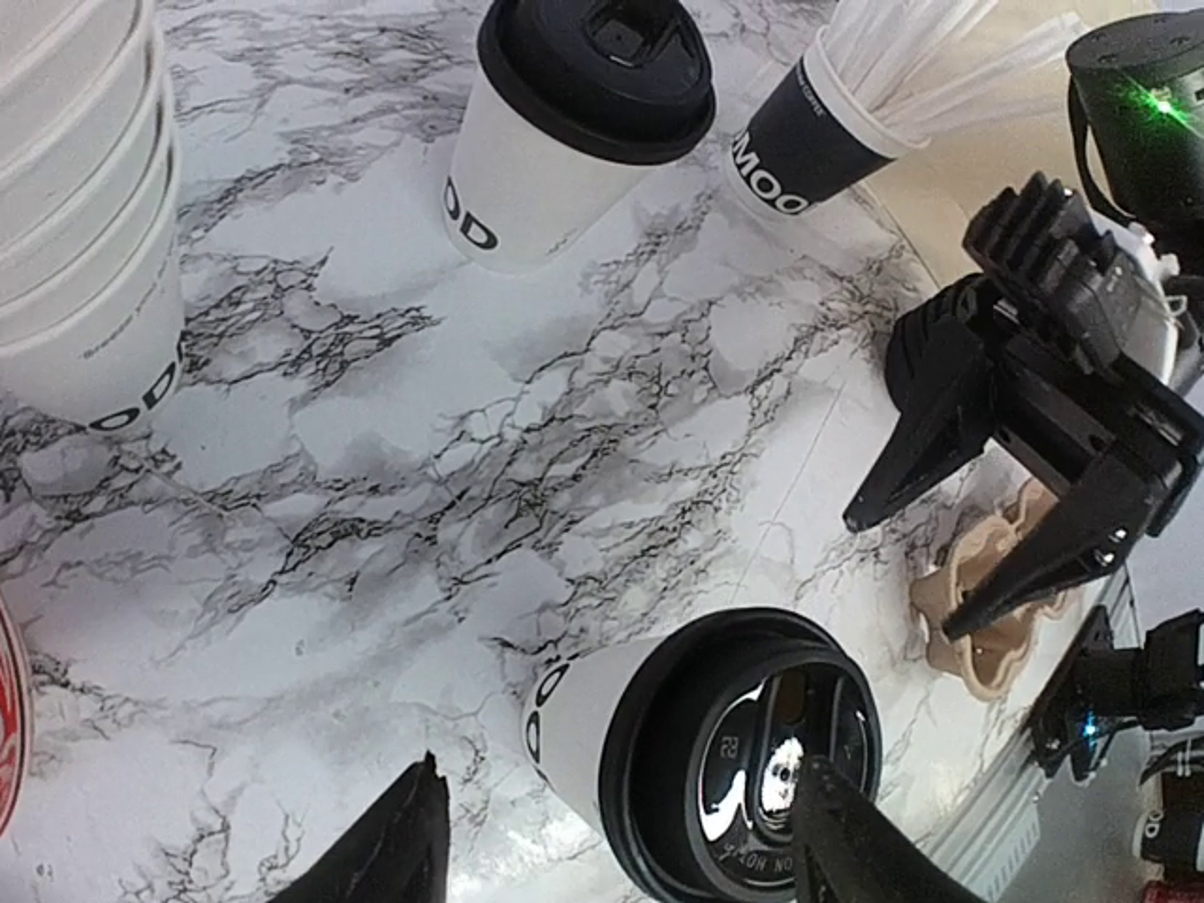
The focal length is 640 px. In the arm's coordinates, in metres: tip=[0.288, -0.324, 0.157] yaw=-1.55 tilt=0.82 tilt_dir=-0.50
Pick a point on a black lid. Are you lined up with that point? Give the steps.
Black lid: at (608, 76)
Spot straight below the gripper: (431, 698)
Error right in the image ≈ 0.015 m
Error up in the image ≈ 0.189 m
Image right, in the arm's axes = (cos(yaw), sin(yaw)) = (cos(-1.55), sin(-1.55)) = (0.021, -1.000)
Image up, in the arm's axes = (-sin(yaw), cos(yaw)) = (1.000, 0.021)
Move = error right * image right + error up * image up = 0.015 * (0.021, -1.000) + 0.189 * (1.000, 0.021) = (0.189, -0.011) m
Goal = tip + move = (0.288, -0.324) + (0.189, -0.011) = (0.477, -0.335) m
Length of the move = sqrt(0.189^2 + (-0.011)^2) = 0.189 m
Lined up (within 0.02 m)? 0.189 >= 0.02, so no
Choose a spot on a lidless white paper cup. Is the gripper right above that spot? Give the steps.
Lidless white paper cup: at (98, 371)
Spot straight below the gripper: (431, 698)
Error right in the image ≈ -0.115 m
Error up in the image ≈ 0.087 m
Image right, in the arm's axes = (cos(yaw), sin(yaw)) = (cos(-1.55), sin(-1.55)) = (0.021, -1.000)
Image up, in the arm's axes = (-sin(yaw), cos(yaw)) = (1.000, 0.021)
Move = error right * image right + error up * image up = -0.115 * (0.021, -1.000) + 0.087 * (1.000, 0.021) = (0.085, 0.117) m
Goal = tip + move = (0.288, -0.324) + (0.085, 0.117) = (0.373, -0.207) m
Length of the move = sqrt(0.085^2 + 0.117^2) = 0.145 m
Lined up (within 0.02 m)? 0.145 >= 0.02, so no
